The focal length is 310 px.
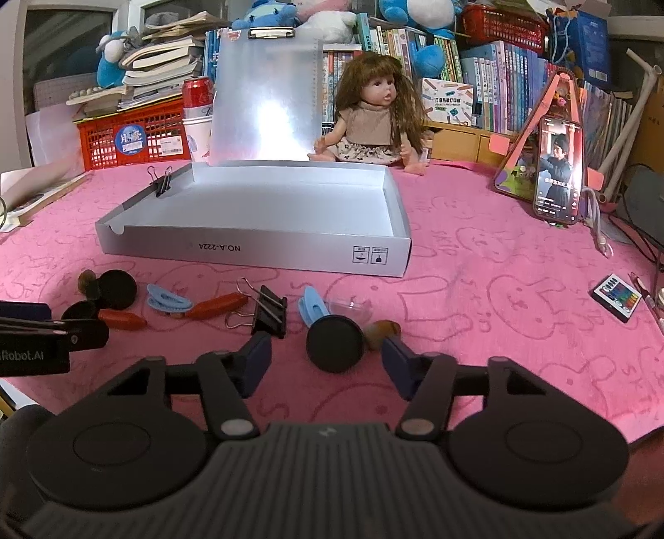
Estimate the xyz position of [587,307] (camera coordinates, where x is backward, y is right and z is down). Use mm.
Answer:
(-209, 240, 40)

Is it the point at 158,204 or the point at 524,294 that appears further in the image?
the point at 158,204

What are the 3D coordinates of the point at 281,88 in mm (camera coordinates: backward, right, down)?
(-550, -93, -354)

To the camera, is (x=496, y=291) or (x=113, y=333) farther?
(x=496, y=291)

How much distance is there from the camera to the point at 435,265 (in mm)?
264

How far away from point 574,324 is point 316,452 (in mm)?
250

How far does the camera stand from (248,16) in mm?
548

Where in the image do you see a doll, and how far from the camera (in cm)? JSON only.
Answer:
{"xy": [373, 120], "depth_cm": 52.8}

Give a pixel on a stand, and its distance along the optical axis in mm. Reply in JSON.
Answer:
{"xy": [522, 164], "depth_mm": 430}

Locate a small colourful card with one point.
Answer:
[616, 296]

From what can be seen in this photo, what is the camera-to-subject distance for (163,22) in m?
0.54

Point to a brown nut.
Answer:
[380,331]

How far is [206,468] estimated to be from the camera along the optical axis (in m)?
0.04

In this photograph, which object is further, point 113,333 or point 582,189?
point 582,189

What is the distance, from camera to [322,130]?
576mm

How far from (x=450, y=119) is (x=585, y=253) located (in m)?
0.41

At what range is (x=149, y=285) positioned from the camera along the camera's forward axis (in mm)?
196

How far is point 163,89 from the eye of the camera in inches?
20.84

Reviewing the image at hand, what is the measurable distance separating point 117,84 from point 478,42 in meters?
0.91

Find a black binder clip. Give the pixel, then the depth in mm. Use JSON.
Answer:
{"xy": [270, 317], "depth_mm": 189}

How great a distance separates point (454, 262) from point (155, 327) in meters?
0.25

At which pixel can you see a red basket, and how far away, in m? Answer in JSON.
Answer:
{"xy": [133, 138], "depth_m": 0.604}

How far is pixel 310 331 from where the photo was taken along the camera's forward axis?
0.17 metres
